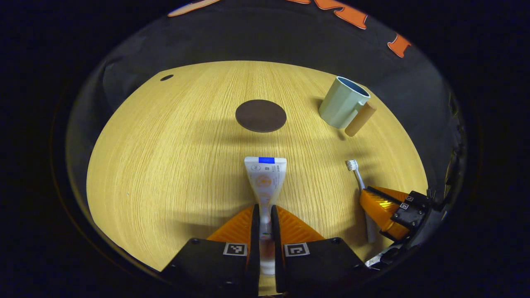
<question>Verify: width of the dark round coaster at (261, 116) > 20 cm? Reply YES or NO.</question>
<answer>NO</answer>
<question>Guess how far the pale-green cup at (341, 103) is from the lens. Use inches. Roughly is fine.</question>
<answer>8</answer>
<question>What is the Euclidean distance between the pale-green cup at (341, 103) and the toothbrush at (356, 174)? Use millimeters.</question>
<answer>149</answer>
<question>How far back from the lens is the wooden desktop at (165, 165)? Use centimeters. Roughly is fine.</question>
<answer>16</answer>
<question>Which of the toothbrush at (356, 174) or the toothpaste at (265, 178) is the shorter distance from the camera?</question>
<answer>toothpaste</answer>
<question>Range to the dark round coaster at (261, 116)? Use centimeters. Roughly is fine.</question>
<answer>24</answer>
